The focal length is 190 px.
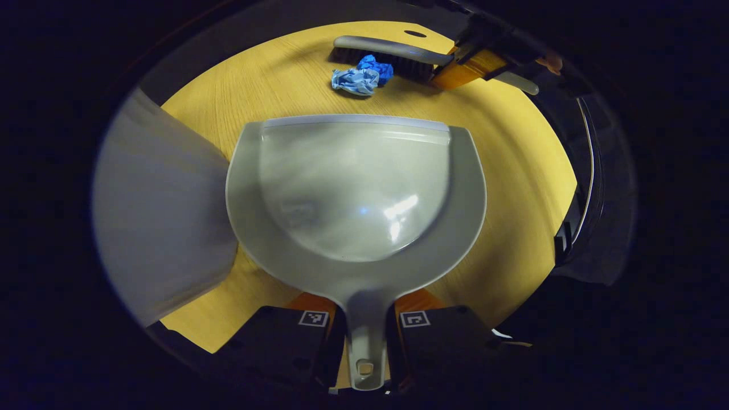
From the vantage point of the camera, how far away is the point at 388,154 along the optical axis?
0.14 metres

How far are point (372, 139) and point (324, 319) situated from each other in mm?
139

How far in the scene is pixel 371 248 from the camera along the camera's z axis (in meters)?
0.14

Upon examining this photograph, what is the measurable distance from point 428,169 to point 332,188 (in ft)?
0.26

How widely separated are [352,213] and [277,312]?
0.09 m

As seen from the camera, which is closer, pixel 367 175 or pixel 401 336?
pixel 401 336

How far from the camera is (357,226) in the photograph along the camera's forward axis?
13.6 cm

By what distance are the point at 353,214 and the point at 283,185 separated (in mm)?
61

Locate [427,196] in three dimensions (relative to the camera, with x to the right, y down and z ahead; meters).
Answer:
(0.051, -0.011, 0.140)

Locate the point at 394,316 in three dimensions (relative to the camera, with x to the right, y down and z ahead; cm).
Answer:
(1.5, 6.2, 7.6)

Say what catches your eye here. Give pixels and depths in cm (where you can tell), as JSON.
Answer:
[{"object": "desktop", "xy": [513, 165]}, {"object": "white garbage bin", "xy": [162, 210]}, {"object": "dustpan", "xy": [356, 191], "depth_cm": 13.6}]

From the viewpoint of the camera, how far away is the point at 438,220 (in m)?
0.14

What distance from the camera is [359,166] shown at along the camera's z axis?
0.14 meters

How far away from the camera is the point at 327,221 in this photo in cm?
13.4

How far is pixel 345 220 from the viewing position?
0.14 meters

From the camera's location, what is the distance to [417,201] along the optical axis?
5.51 inches

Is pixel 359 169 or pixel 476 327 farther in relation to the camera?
pixel 359 169
